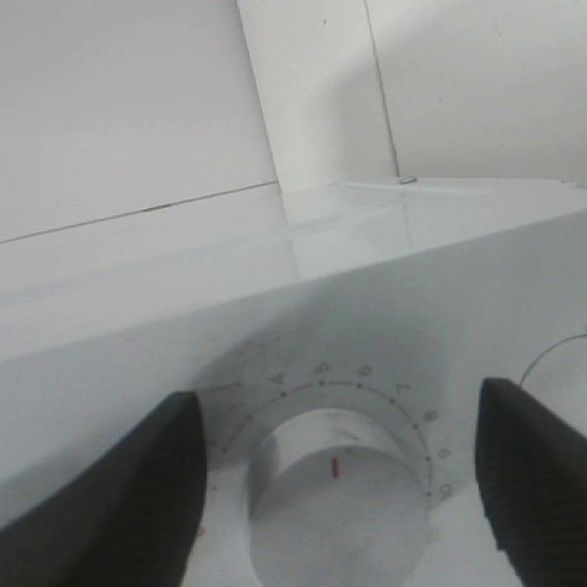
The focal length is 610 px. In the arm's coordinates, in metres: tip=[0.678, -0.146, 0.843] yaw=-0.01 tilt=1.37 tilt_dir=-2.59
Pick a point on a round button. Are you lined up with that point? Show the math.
Round button: pixel (583, 393)
Where the gripper would land if lowered vertically: (326, 429)
Gap right in the picture ≈ 0.000 m
Gap up in the picture ≈ -0.013 m, after correcting for the viewing angle (in raw pixels, the point is above the landing spot)
Picture right, in the arm's axes = (cos(yaw), sin(yaw)) = (cos(-0.01), sin(-0.01)) = (1.000, -0.010)
Picture up, in the arm's axes = (-sin(yaw), cos(yaw)) = (0.010, 1.000)
Move = gap right * picture right + gap up * picture up = 0.000 * (1.000, -0.010) + (-0.013) * (0.010, 1.000) = (0.000, -0.013) m
Target = tip + move = (0.678, -0.146) + (0.000, -0.013) = (0.678, -0.159) m
Length of the move = sqrt(0.000^2 + (-0.013)^2) = 0.013 m
Lined up (within 0.02 m)? 0.013 < 0.02, so yes
